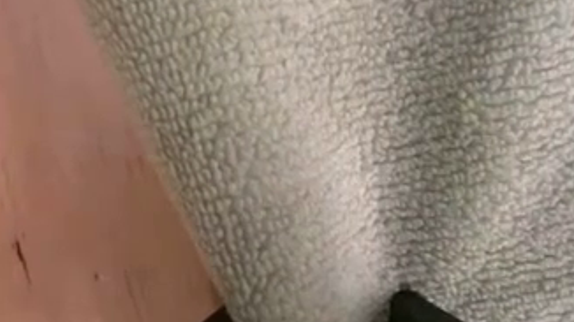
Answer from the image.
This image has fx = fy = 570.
* **3D distance between the surface at (27, 36) and the surface at (210, 259) (inches):** 1.9
* **est. distance the surface at (444, 53) to the surface at (342, 53) (inches):** 0.7
* **the surface at (27, 36) observed depth (inches):** 3.8
* **the surface at (210, 259) depth (from camera) (inches):** 3.8
